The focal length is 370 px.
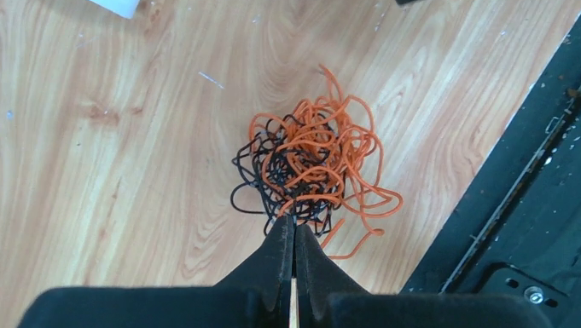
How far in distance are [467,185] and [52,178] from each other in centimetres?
34.0

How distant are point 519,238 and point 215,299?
313 millimetres

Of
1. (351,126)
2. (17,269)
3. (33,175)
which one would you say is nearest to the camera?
(351,126)

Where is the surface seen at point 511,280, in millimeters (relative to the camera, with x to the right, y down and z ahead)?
(175, 93, 282)

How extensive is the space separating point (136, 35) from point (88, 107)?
0.071 meters

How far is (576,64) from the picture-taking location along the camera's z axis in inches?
10.20

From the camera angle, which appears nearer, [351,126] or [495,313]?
[495,313]

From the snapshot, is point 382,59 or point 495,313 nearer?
point 495,313

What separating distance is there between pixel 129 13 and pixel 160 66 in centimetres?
4.5

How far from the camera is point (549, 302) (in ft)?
0.925

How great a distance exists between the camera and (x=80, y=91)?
0.297 metres

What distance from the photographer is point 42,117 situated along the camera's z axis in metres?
0.305

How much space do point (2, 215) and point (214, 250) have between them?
19.5 centimetres

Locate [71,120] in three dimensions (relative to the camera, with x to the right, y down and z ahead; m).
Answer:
(-0.178, -0.035, 0.302)

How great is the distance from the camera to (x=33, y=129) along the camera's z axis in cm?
30.7

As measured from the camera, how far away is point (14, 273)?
33.8 centimetres

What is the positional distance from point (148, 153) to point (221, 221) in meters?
0.081

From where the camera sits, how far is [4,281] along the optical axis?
13.45 inches

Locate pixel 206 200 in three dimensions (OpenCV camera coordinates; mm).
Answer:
(-69, 30, 303)

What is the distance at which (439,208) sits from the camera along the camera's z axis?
11.12 inches

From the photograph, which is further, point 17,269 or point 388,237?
point 17,269

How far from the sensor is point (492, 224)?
294 mm

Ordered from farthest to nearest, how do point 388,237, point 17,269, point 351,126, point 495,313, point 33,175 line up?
point 17,269 > point 33,175 > point 388,237 > point 351,126 > point 495,313
